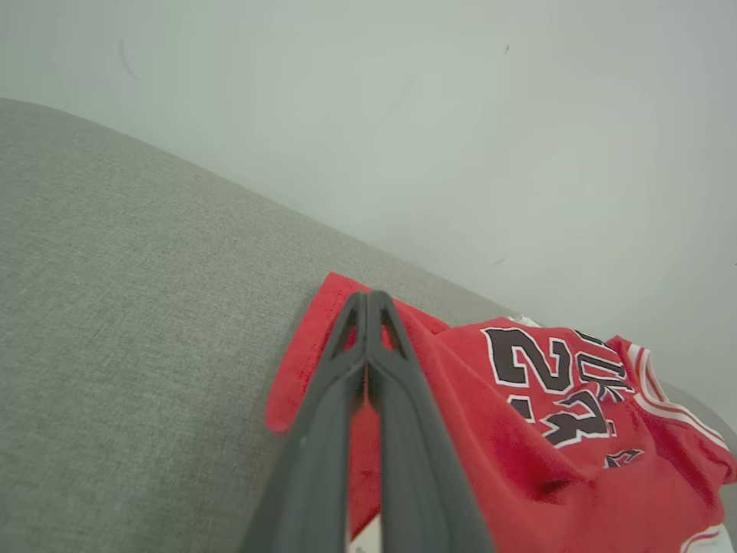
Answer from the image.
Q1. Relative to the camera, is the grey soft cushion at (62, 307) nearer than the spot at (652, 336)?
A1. Yes

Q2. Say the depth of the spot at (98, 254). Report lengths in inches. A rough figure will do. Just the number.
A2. 7

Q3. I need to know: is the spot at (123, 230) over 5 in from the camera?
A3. Yes

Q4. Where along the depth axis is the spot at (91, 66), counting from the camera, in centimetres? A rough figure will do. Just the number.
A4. 39

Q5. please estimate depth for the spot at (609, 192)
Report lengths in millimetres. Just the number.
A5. 504

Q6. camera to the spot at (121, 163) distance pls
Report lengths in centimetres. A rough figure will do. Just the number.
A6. 27

